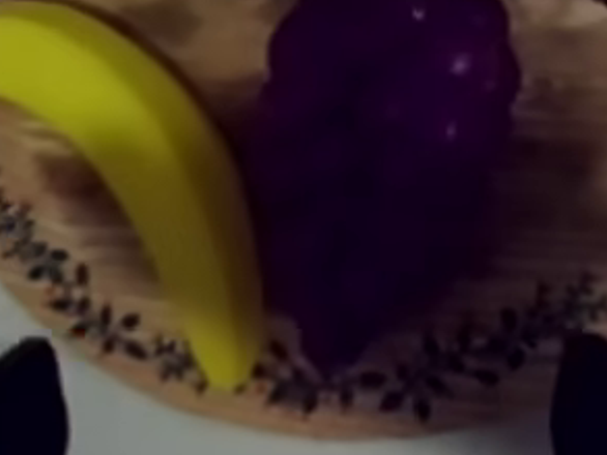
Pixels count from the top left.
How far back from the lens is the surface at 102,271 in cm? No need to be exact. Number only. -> 26
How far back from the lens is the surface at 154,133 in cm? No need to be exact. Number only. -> 21
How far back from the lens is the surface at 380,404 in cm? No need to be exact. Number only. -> 24
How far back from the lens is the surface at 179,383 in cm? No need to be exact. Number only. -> 26
